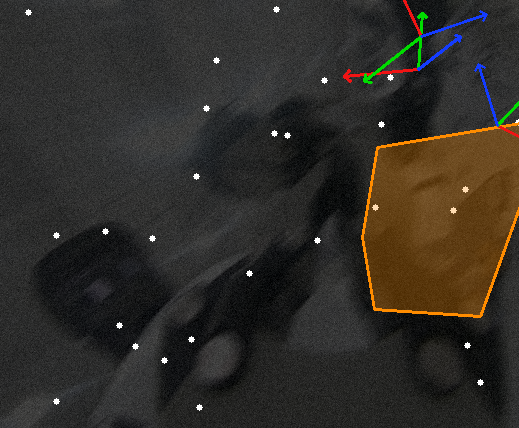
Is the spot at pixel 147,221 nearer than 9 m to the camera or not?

Yep.

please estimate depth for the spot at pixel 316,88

6.27 m.

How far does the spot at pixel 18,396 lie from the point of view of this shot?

4.09 m.

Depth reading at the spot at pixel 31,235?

3.77 m.

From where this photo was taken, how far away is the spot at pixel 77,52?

3.14 m.

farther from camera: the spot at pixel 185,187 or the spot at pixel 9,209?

The spot at pixel 185,187.

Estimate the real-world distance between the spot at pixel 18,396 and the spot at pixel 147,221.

1.98 m.

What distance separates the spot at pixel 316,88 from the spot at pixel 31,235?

5.32 m.

